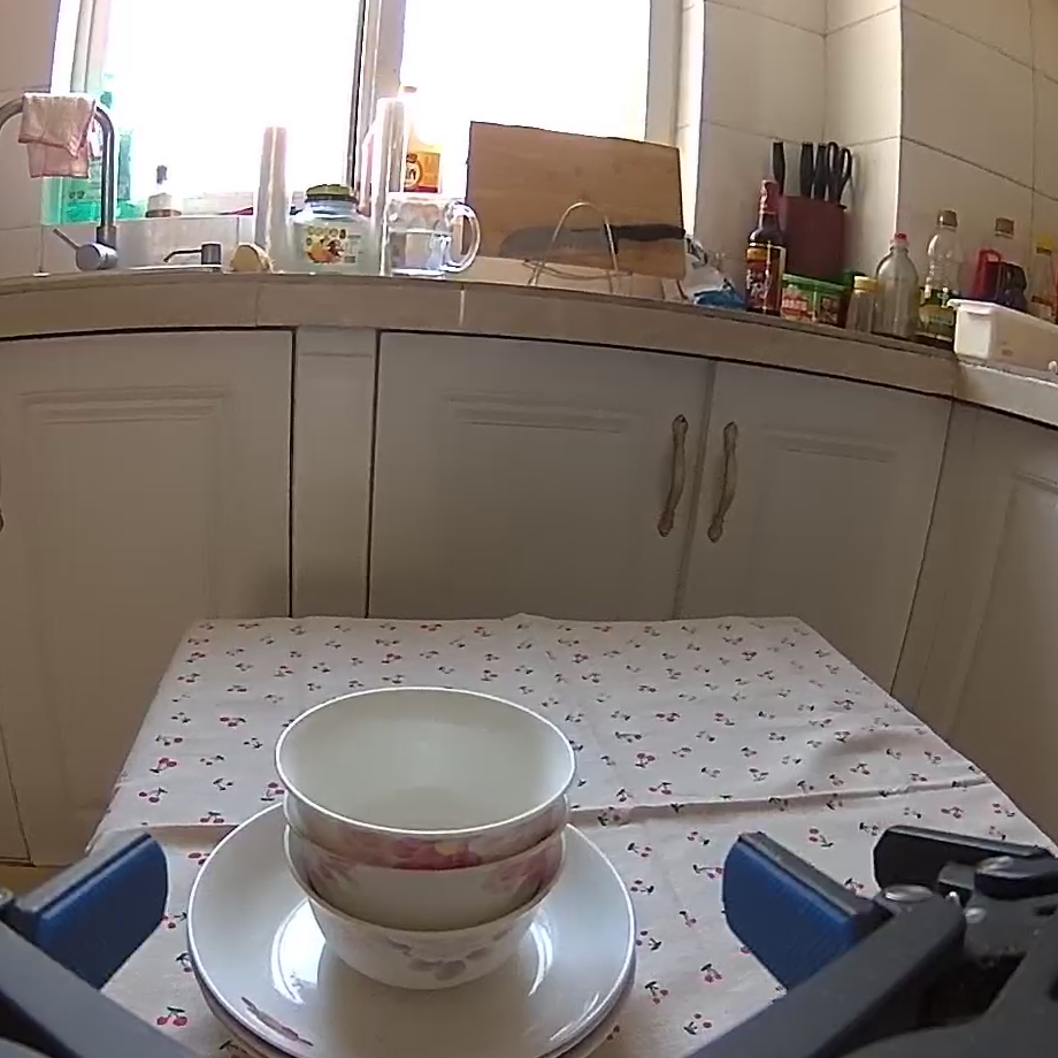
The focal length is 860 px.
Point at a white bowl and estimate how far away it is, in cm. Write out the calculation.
Pixel: (382, 896)
Opposite edges: (296, 879), (548, 881)
Size in pixels = √((548 - 296)² + (881 - 879)²) = 252 px
Physical size ≈ 9.0 cm
Distance = focal length · physical size / size in pixels = 860 · 9.0 / 252 = 30.7 cm
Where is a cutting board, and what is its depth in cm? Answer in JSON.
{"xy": [528, 174], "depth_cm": 119.5}
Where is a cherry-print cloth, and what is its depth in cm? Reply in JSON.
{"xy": [714, 729], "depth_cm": 57.7}
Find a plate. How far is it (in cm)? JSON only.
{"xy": [267, 963], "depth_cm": 33.6}
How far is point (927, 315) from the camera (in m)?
1.111
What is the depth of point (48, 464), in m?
0.850
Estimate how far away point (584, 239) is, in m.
1.201
